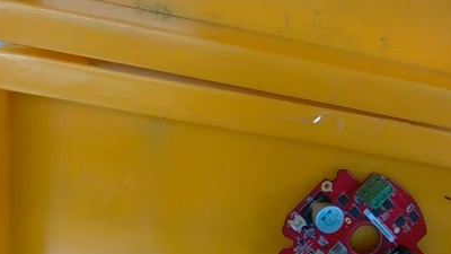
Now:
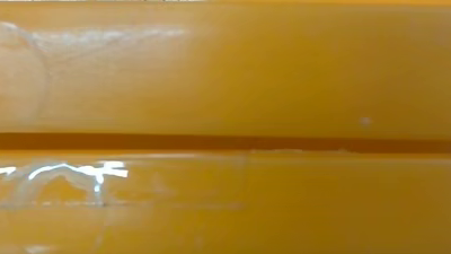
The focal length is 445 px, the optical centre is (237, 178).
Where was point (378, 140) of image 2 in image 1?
[419, 122]
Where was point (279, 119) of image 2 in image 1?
[394, 112]
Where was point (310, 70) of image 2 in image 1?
[406, 100]
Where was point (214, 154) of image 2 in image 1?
[373, 118]
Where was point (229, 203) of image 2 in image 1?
[373, 133]
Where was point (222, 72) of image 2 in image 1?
[382, 96]
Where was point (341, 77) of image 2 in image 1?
[414, 103]
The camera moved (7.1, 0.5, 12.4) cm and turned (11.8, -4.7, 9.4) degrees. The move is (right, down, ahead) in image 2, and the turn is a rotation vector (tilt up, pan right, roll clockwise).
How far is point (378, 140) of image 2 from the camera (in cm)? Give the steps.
Match in image 1: (419, 122)
Lens distortion: small
Corrected for the turn = (419, 122) rotated by (-11.8, 4.7, -9.4) degrees = (456, 180)
Disparity in x = 456 - 378 = 78 px
Pixels from centre = 456 - 237 = 219 px
Depth = (focal length * move right - pixels from centre * move ahead) / disparity = (445 * 7.1 - 219 * 12.4) / 78 = (3159.5 - 2715.6) / 78 = 443.9 / 78 = 5.7 cm
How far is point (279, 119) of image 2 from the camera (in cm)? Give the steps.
Match in image 1: (394, 112)
Lens distortion: small
Corrected for the turn = (394, 112) rotated by (-11.8, 4.7, -9.4) degrees = (428, 175)
Disparity in x = 428 - 279 = 149 px
Pixels from centre = 428 - 237 = 191 px
Depth = (focal length * move right - pixels from centre * move ahead) / disparity = (445 * 7.1 - 191 * 12.4) / 149 = (3159.5 - 2368.4) / 149 = 791.1 / 149 = 5.3 cm
